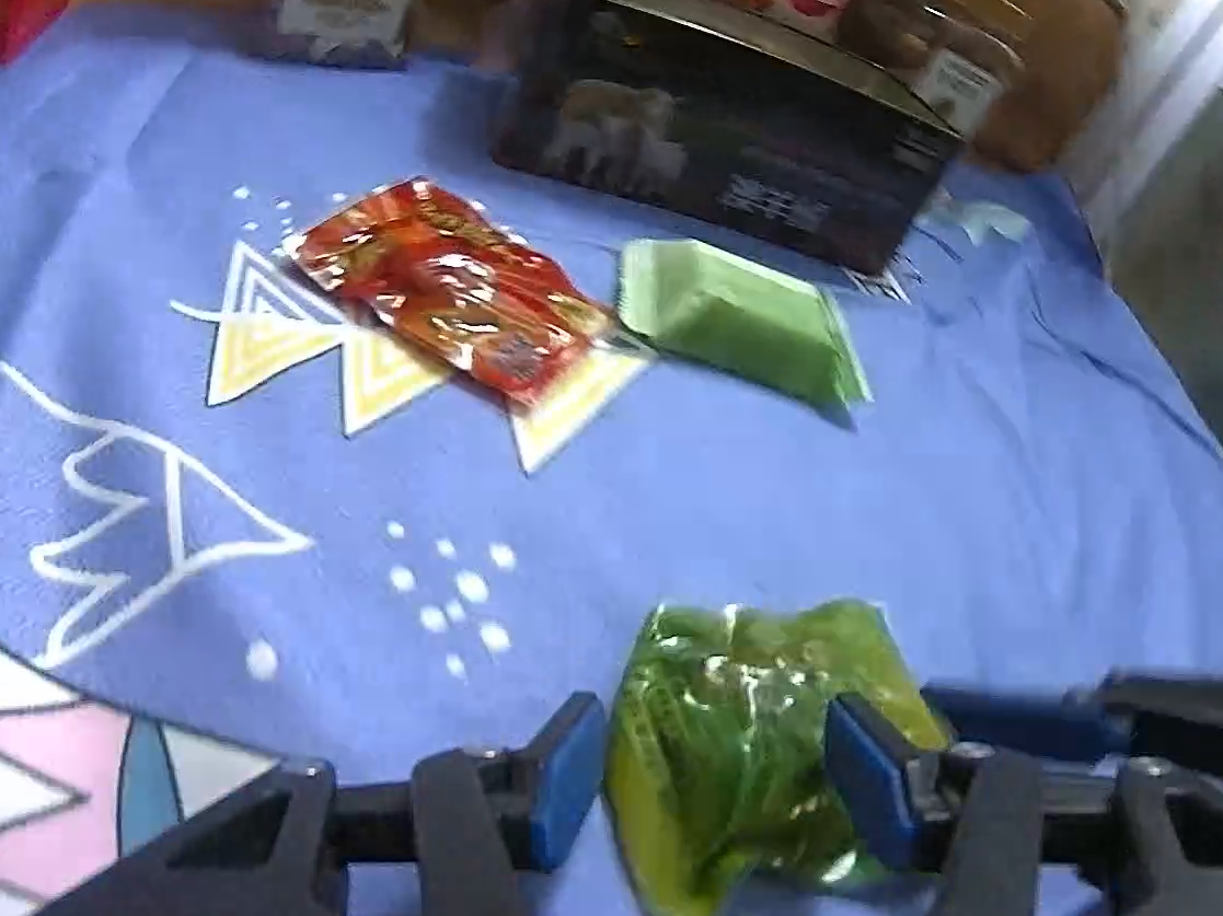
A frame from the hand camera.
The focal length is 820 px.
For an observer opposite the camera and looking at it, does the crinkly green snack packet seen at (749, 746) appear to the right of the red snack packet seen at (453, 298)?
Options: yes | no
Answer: no
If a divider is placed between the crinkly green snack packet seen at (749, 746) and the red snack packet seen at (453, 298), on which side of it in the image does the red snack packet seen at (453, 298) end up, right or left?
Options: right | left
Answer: left
